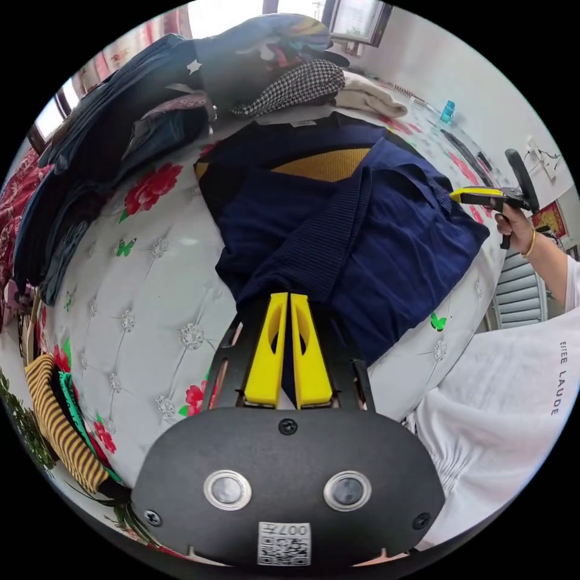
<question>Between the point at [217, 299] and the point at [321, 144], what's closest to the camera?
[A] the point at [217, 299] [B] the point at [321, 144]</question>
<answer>A</answer>
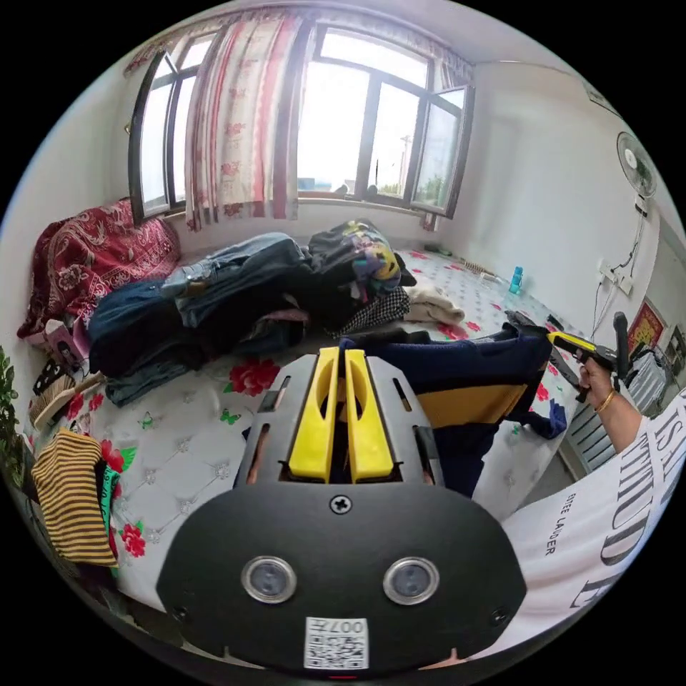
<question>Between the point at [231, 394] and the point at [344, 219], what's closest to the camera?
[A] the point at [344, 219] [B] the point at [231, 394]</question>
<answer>B</answer>
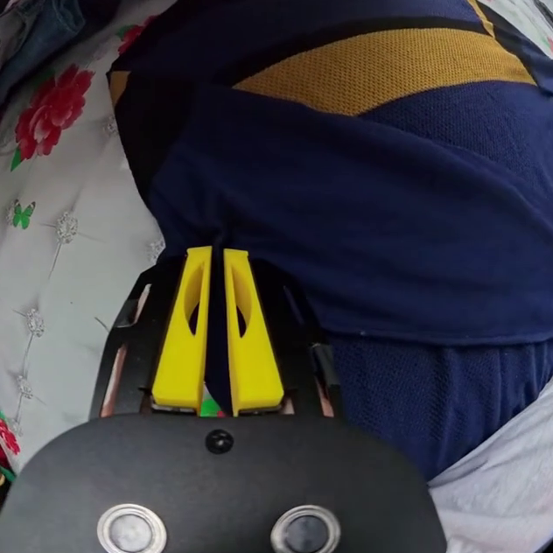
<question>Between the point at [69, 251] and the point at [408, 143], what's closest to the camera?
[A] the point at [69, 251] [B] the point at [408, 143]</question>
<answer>B</answer>
